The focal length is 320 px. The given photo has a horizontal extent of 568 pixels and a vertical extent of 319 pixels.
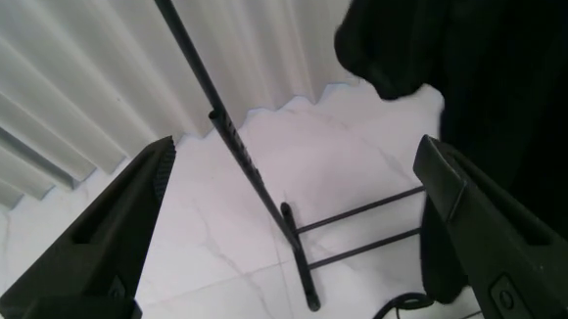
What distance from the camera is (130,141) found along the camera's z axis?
4.711ft

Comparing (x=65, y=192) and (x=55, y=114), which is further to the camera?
(x=65, y=192)

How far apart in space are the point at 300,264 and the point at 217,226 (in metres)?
0.374

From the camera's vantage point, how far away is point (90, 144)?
1.382 metres

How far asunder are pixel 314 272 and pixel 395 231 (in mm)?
305

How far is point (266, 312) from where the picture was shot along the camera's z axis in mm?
1031

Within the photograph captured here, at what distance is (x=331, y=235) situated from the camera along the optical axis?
1.138 m

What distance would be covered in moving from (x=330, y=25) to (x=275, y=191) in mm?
719

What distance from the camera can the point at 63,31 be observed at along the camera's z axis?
3.250 ft

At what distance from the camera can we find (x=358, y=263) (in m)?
1.062

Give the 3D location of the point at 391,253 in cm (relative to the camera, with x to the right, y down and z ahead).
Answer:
(34.9, 31.0, 106.1)

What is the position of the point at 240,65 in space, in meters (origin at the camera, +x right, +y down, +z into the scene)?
(-0.188, -0.407, 1.364)

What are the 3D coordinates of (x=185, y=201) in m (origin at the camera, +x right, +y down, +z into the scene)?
(-0.422, 0.179, 1.352)

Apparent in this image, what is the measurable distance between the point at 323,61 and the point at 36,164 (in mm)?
1379

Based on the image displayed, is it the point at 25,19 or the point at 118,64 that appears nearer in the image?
the point at 25,19

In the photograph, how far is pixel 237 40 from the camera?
4.122 feet

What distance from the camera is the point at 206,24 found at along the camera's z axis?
1153 mm

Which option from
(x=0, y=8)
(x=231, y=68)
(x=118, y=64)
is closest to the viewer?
(x=0, y=8)

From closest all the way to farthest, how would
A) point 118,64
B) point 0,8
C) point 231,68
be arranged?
point 0,8
point 118,64
point 231,68

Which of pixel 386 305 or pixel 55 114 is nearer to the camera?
pixel 386 305

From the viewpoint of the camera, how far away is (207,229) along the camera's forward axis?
1.251 m

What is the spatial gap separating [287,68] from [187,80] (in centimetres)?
44.6

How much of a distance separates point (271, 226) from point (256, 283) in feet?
0.692
